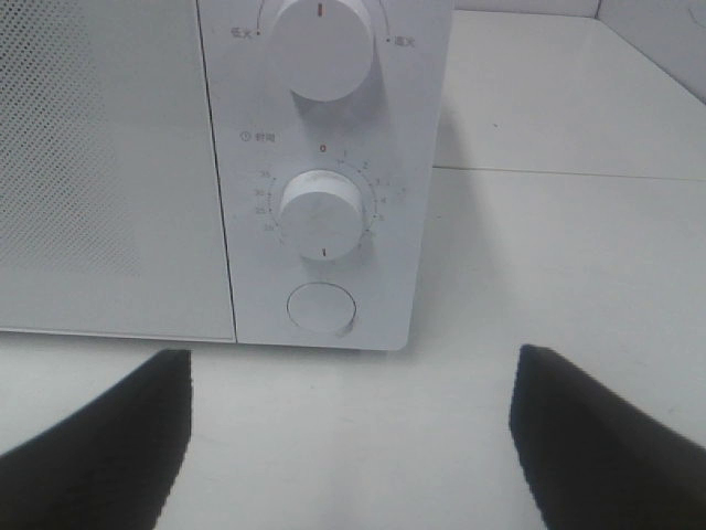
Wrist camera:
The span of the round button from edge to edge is 3.5 cm.
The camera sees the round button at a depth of 27.9 cm.
